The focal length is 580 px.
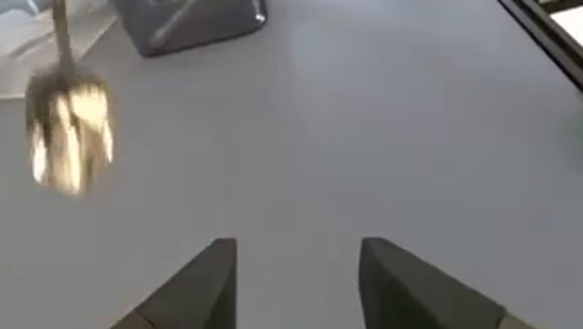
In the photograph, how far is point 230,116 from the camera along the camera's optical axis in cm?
41.7

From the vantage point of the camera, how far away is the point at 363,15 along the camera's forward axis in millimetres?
484

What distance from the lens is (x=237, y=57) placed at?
18.81 inches

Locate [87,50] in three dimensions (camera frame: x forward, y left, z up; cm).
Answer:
(55.0, 20.1, 11.2)

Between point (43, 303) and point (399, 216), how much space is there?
0.204 m

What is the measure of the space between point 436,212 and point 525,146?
6.9cm

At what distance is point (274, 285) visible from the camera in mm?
294

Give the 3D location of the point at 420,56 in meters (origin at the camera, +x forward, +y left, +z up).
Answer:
(0.422, -0.091, 0.078)

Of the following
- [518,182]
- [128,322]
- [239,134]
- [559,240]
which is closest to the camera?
[128,322]

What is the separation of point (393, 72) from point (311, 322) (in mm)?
208

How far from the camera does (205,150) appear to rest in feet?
1.289

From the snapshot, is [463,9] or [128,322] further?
[463,9]

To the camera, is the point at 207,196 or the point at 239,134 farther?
the point at 239,134

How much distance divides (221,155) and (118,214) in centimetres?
7.8

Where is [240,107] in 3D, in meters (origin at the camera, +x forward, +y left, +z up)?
(0.422, 0.038, 0.042)

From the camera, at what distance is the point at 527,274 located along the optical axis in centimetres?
27.1

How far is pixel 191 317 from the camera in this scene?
7.1 centimetres

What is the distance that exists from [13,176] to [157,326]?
1.315 feet

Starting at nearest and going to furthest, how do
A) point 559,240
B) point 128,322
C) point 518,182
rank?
point 128,322 → point 559,240 → point 518,182

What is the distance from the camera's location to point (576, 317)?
25.0cm

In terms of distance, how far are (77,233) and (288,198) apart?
0.448 ft

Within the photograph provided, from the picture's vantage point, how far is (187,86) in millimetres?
460

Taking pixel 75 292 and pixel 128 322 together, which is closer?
pixel 128 322
